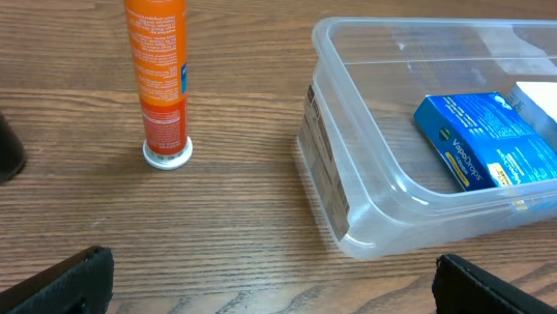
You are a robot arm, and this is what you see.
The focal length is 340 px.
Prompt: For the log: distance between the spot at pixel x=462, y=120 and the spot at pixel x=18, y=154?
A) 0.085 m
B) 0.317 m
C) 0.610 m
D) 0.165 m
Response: B

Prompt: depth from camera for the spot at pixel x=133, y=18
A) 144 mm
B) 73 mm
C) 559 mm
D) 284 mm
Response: A

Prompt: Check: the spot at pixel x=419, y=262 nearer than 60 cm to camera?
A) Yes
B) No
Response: A

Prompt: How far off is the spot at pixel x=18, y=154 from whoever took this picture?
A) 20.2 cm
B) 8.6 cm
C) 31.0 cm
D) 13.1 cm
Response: A

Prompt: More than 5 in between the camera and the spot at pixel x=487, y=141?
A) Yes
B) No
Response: A

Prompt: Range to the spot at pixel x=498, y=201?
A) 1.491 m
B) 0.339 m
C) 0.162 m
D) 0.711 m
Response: C

